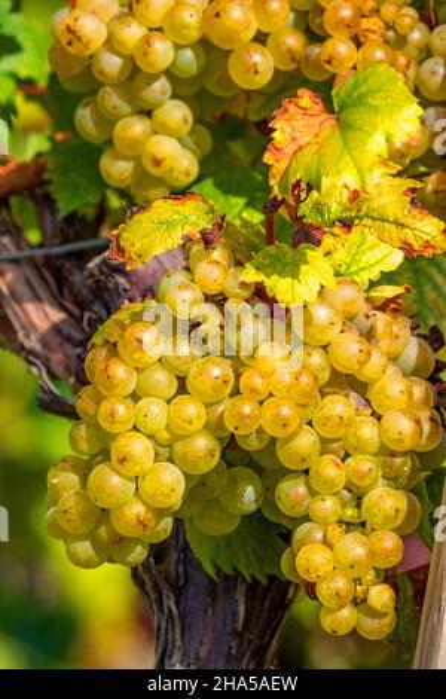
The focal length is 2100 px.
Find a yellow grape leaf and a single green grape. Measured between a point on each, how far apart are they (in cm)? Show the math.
Yellow grape leaf: at (342, 133), depth ≈ 63.0 cm
Single green grape: at (196, 452), depth ≈ 63.0 cm
Difference across the image ≈ 10.5 cm
Depth difference = 63.0 − 63.0 = 0.0 cm
Straight-line distance = √(difference across the image² + depth difference²) = √(10.5² + 0.0²) = 10.5 cm
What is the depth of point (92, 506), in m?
0.644
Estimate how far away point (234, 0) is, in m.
0.702
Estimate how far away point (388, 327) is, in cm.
64.8
